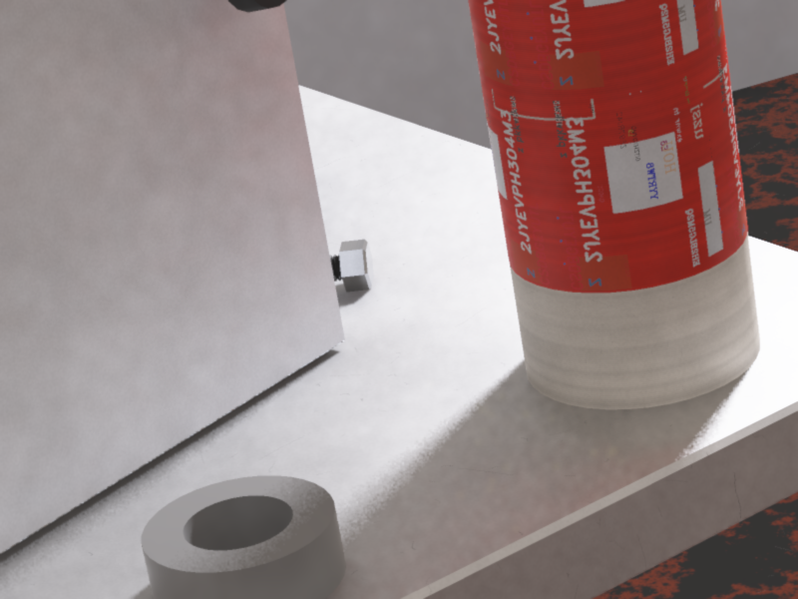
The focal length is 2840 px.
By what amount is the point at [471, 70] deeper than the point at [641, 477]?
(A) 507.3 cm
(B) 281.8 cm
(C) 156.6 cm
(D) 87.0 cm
(B) 281.8 cm
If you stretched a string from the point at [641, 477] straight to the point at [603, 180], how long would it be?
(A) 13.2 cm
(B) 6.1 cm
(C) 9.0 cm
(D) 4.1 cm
(C) 9.0 cm
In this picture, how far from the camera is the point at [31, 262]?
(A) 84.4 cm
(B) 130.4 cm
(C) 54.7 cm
(A) 84.4 cm
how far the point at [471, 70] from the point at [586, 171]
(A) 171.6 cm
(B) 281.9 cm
(B) 281.9 cm
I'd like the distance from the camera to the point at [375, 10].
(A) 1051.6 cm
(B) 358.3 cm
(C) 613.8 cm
(B) 358.3 cm
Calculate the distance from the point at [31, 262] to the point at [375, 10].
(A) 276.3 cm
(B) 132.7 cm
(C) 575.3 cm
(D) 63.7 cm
(A) 276.3 cm
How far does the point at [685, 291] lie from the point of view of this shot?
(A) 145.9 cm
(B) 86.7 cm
(B) 86.7 cm
